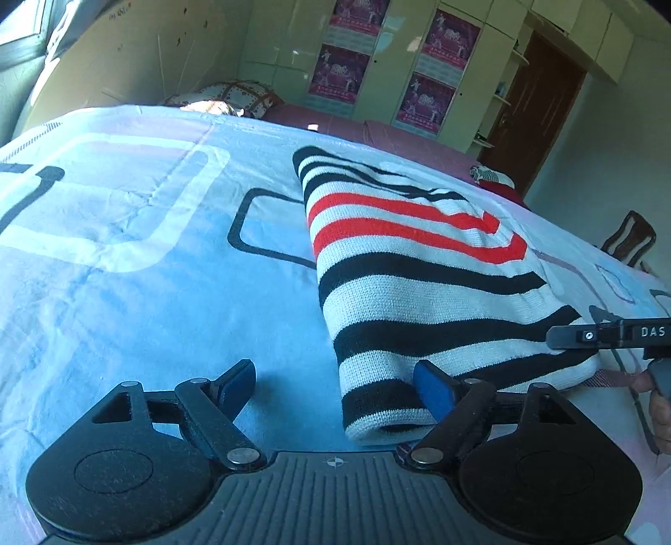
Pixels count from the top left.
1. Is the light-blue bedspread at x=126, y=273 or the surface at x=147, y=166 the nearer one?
The light-blue bedspread at x=126, y=273
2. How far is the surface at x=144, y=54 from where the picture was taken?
77.0cm
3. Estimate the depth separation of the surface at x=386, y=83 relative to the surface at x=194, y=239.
191.2cm
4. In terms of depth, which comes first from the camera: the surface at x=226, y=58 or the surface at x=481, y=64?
The surface at x=226, y=58
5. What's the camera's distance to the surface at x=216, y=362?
13.2cm
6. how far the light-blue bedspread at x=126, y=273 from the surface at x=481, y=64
287.1cm
